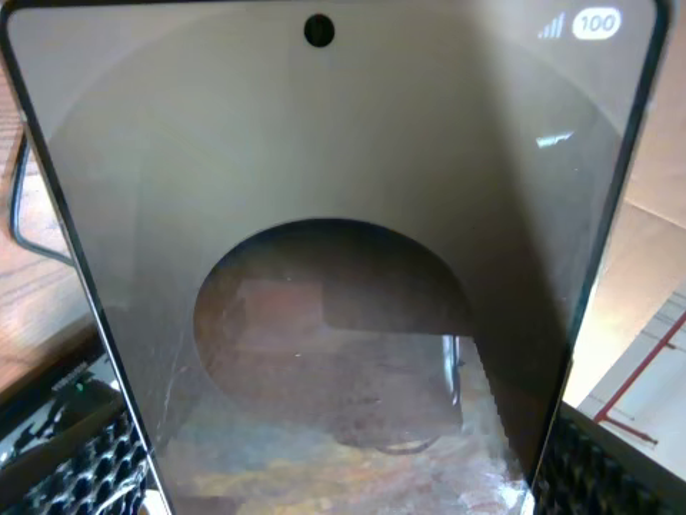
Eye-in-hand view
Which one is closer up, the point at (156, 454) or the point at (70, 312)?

the point at (156, 454)

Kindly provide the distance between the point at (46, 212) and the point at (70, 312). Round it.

5 inches

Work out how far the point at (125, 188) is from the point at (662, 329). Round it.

130 inches

